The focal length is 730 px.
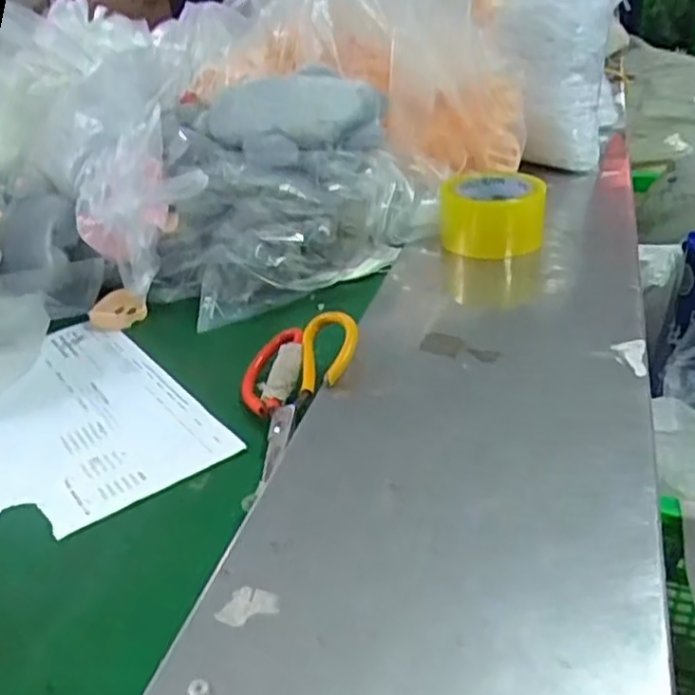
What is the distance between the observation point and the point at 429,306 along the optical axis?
0.74m

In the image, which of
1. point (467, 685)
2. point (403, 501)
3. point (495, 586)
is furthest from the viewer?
point (403, 501)

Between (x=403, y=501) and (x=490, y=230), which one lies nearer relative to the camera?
(x=403, y=501)

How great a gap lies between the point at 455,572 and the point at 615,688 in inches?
3.93

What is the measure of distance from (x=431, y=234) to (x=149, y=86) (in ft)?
1.14

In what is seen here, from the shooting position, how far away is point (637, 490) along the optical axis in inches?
17.60

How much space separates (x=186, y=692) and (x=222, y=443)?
0.22 meters

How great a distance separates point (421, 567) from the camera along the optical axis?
0.41 m

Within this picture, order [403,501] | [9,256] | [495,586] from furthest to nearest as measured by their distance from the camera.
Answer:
[9,256]
[403,501]
[495,586]

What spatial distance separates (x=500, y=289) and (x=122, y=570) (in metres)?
0.46

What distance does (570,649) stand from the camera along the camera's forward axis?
0.36 meters

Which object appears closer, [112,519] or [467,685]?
[467,685]

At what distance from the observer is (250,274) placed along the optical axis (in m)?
0.72

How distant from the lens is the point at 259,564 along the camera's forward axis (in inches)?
16.11

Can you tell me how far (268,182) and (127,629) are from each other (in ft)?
1.53

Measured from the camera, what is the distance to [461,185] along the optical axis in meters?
0.75

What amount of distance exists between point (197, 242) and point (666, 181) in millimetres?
906

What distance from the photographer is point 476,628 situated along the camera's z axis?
1.231 ft

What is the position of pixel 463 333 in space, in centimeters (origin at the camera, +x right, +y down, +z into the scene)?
(9.8, -1.2, 61.6)

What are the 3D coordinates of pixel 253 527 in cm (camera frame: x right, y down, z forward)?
(-5.6, 10.6, 42.9)

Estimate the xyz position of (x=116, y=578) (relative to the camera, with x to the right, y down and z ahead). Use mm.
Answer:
(-138, 138, 435)

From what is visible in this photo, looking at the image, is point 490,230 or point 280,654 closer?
point 280,654

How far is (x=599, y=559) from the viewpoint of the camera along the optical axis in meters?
0.41
